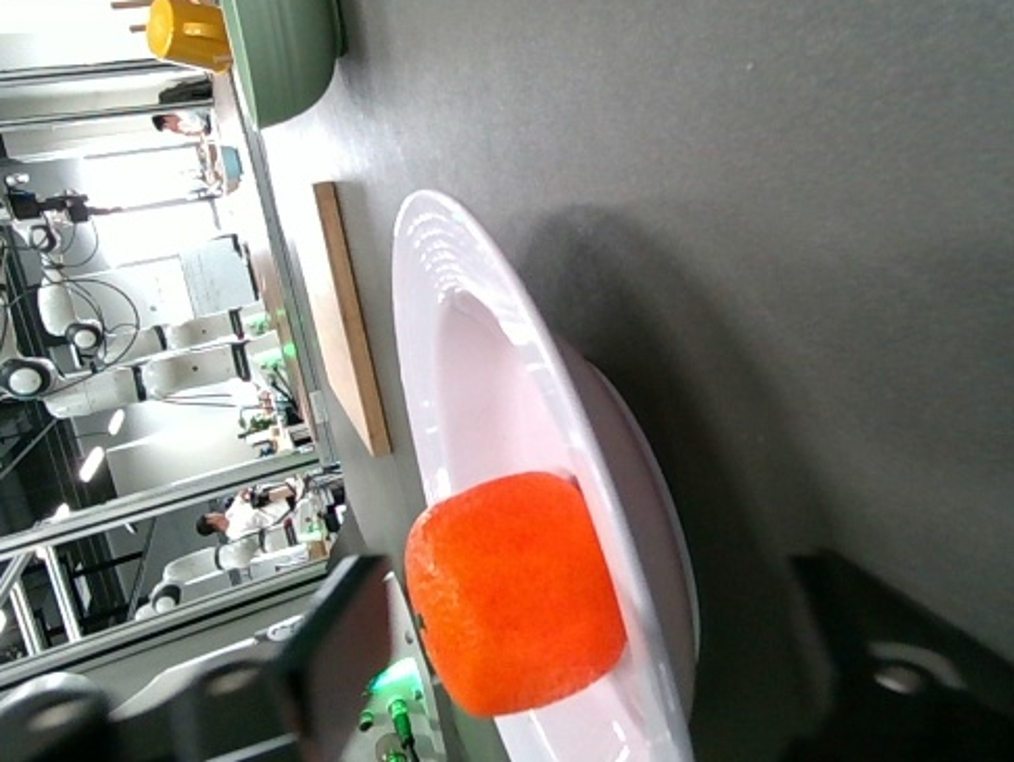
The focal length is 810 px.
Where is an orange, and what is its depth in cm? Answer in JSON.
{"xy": [514, 598], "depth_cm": 18.8}
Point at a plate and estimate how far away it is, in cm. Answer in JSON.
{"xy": [503, 399], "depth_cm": 28.1}
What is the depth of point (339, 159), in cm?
59.3
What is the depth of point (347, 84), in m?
0.491
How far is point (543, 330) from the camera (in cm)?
15.1
